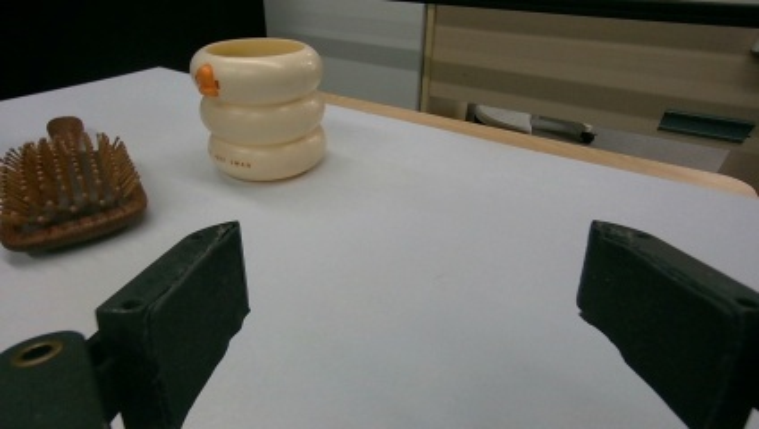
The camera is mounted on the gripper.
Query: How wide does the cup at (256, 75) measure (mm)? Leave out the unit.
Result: 95
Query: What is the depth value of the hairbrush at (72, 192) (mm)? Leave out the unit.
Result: 251
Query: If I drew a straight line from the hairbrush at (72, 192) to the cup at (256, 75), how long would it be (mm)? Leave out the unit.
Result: 143
